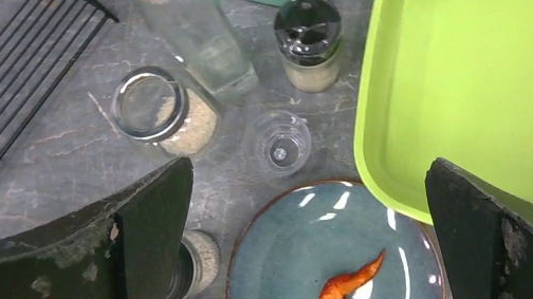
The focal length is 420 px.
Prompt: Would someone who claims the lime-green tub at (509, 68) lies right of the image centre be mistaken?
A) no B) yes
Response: A)

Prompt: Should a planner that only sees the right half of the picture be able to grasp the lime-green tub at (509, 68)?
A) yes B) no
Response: A)

